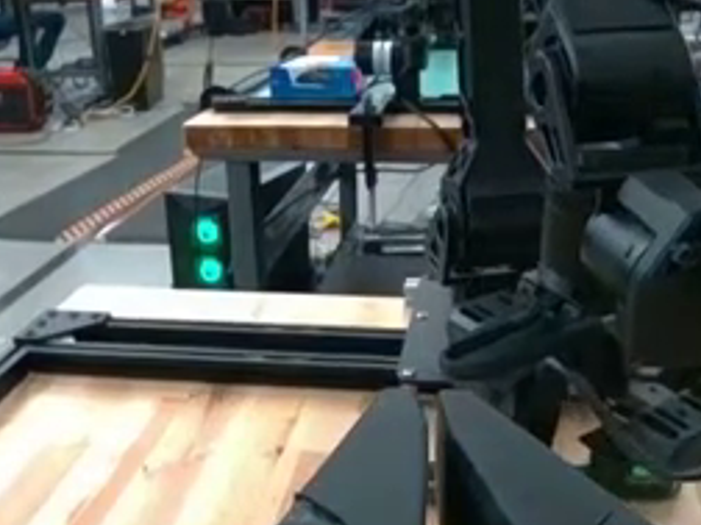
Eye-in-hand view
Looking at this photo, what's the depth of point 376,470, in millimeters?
I'd estimate 80 millimeters.
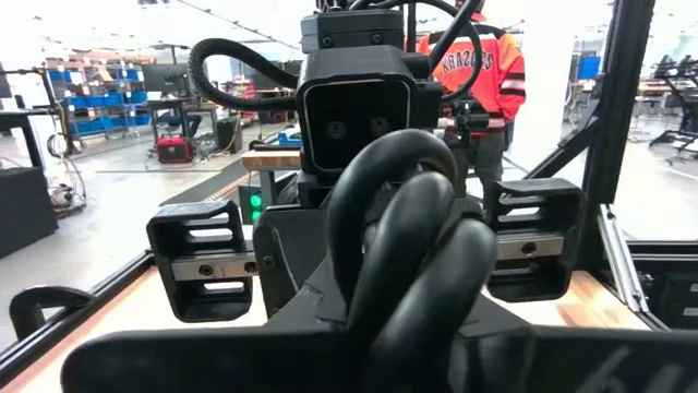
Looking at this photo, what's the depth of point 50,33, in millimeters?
I'd estimate 4443 millimeters.
